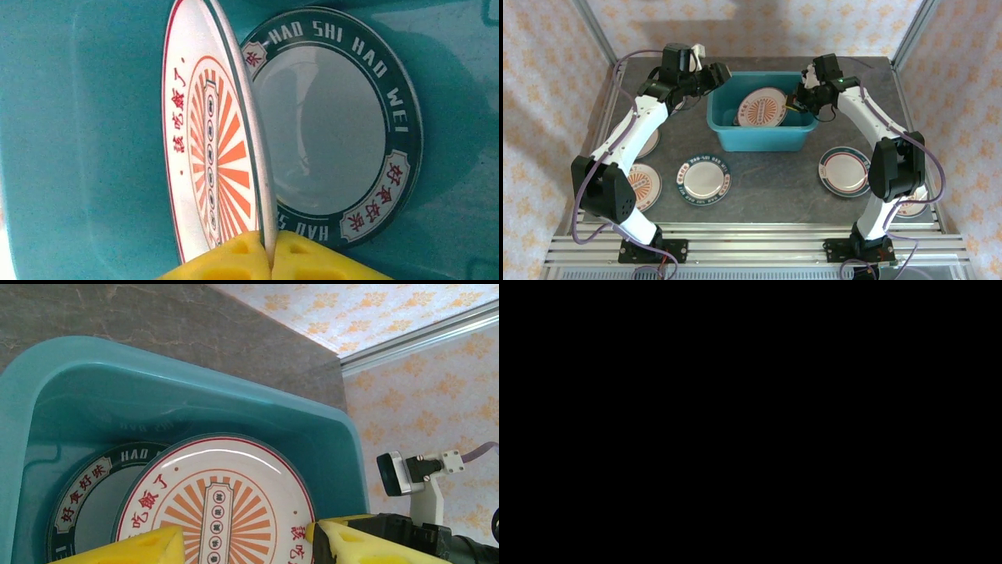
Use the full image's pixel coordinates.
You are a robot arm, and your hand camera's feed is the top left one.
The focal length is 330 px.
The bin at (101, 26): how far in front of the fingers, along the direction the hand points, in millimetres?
The bin at (101, 26): 184 mm.

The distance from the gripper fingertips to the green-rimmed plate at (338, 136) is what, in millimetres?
Distance is 163 mm.

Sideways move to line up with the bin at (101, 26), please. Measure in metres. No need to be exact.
Probably 0.13 m to the left.

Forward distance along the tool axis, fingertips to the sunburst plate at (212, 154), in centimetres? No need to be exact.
Something like 7 cm.

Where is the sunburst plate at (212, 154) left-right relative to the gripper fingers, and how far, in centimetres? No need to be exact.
About 3 cm to the left, I think.

